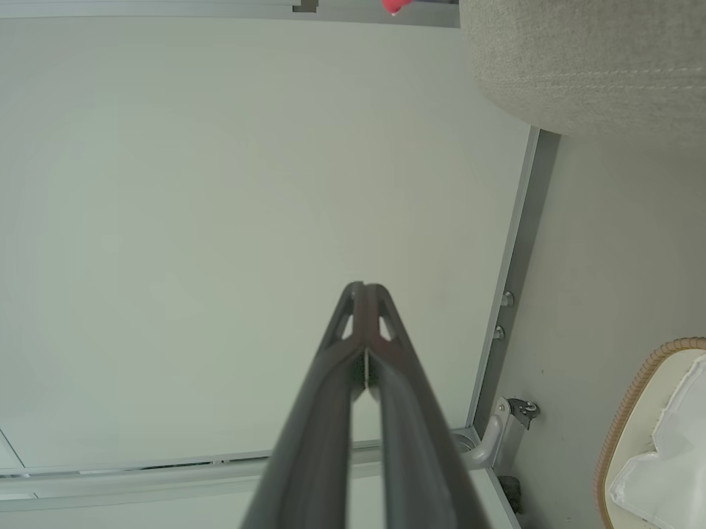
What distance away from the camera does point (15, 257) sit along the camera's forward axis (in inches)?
26.67

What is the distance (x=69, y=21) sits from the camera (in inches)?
21.41

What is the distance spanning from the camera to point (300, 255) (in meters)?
0.747

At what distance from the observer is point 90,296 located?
2.394ft

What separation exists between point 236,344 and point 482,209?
0.614 meters

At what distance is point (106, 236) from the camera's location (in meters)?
0.683

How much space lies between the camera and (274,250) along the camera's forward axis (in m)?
0.736

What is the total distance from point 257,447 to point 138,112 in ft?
2.801

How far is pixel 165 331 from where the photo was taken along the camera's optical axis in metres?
0.786

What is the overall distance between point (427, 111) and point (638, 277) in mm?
443

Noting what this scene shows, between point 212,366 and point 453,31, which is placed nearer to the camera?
point 453,31

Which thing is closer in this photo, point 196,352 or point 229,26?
point 229,26

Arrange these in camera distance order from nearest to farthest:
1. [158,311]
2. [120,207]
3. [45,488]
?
[120,207] → [158,311] → [45,488]

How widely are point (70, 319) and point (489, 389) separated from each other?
1069mm

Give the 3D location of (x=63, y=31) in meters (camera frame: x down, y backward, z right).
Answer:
(-0.351, -0.548, -0.435)

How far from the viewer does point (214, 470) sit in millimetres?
942

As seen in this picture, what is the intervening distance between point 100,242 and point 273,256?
0.324 m

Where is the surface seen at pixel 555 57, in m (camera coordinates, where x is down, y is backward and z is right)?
(-0.128, -0.229, 0.125)

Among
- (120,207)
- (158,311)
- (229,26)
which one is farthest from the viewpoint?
(158,311)

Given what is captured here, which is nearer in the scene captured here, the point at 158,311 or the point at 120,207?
the point at 120,207

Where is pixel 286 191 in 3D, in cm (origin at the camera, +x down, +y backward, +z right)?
(-13.7, -69.0, -12.4)

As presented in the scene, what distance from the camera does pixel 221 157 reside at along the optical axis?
2.140 ft

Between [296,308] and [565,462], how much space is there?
66.6 cm
